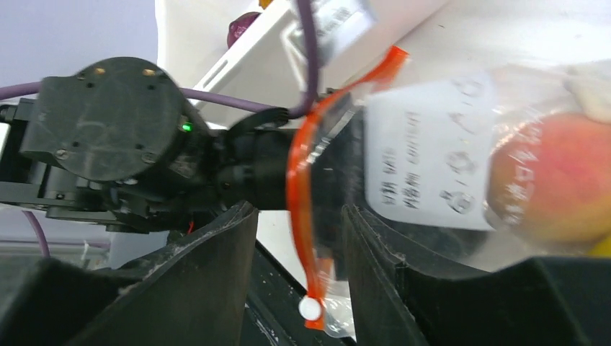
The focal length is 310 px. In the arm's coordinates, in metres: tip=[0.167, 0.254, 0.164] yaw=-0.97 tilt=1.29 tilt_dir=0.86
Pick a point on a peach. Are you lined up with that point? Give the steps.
Peach: at (555, 180)
Spot straight below the gripper: (319, 214)
Gap right in the picture ≈ 0.097 m
Gap up in the picture ≈ 0.017 m
Picture right, in the arm's axes = (cos(yaw), sin(yaw)) = (cos(-0.97), sin(-0.97)) = (0.565, -0.825)
Picture up, in the arm's axes = (-sin(yaw), cos(yaw)) = (0.825, 0.565)
Move = gap right × picture right + gap up × picture up = 0.097 × (0.565, -0.825) + 0.017 × (0.825, 0.565) = (0.069, -0.070) m
New position = tip + move = (0.167, 0.254) + (0.069, -0.070) = (0.236, 0.184) m
Distance to move = √(0.069² + (-0.070)²) = 0.098 m
Lined up (within 0.02 m)? 0.098 ≥ 0.02, so no
